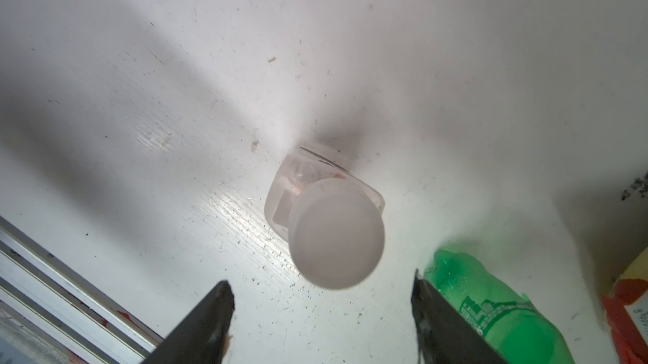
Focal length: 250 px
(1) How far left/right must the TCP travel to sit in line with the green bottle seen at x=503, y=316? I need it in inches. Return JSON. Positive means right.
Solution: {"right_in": 5.2}
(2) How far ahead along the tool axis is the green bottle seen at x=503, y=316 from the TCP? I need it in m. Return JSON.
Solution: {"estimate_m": 0.050}
